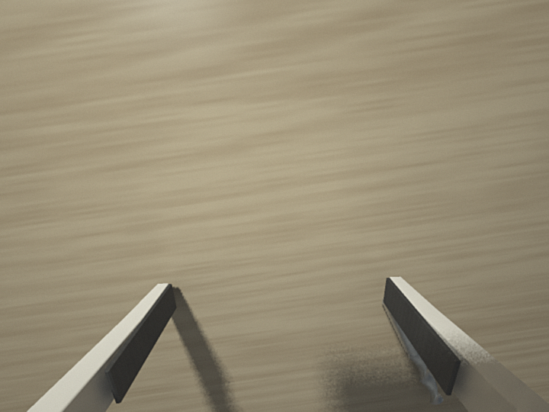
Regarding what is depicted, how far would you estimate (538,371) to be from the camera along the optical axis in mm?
112

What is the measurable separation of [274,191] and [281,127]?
0.023 meters

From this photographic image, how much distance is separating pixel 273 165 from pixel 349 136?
30 mm

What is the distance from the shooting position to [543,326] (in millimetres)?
105

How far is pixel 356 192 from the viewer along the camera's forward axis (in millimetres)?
84

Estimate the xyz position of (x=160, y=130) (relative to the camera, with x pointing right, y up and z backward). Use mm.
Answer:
(-41, 27, -76)

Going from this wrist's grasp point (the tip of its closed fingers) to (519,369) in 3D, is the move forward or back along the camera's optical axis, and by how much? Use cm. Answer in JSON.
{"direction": "forward", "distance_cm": 2.2}

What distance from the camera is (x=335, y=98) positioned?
75mm

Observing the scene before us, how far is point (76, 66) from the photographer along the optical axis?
0.230 feet

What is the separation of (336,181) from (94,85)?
0.300ft

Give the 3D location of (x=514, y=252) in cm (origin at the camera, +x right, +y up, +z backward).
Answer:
(10.6, -2.1, -9.4)

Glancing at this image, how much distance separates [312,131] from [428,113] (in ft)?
0.143

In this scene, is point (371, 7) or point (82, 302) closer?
point (371, 7)

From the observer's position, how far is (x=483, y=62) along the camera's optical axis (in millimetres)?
74

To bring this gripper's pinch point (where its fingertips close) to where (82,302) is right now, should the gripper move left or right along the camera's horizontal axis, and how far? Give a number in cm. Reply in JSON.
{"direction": "left", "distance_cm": 8.5}

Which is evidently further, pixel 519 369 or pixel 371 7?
pixel 519 369

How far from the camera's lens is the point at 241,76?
0.238 ft

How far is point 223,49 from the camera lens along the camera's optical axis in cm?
7.0

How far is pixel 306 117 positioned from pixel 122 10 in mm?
67

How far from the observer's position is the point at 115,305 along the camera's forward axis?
0.304ft

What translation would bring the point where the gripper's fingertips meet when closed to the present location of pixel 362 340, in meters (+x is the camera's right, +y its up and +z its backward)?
(0.041, -0.029, -0.013)

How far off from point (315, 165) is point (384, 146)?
0.027m

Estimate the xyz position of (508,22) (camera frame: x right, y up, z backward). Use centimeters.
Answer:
(7.9, 6.2, -7.2)

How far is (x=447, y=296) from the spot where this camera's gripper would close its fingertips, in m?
0.079
